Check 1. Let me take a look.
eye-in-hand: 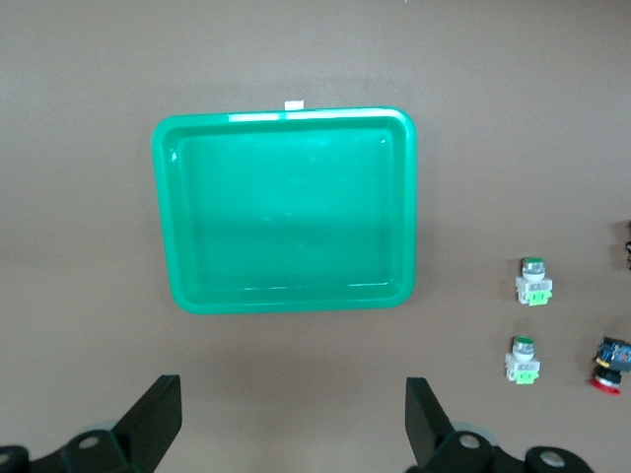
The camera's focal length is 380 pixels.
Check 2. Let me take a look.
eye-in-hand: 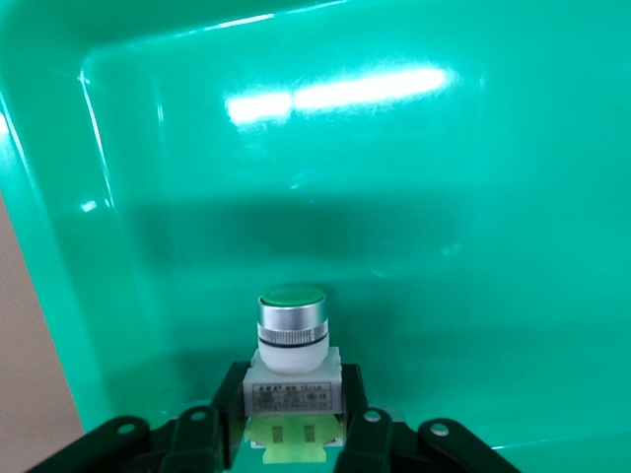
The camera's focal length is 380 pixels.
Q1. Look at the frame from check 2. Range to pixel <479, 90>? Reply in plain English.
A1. It's about 15.5 centimetres away.

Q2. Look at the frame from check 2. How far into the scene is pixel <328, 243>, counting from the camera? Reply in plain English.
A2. Looks like 16.9 centimetres.

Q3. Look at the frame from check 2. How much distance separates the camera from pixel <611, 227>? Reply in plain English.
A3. Looks like 16.6 centimetres.

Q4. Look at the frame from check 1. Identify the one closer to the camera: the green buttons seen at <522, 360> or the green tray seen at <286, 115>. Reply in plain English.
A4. Looks like the green tray.

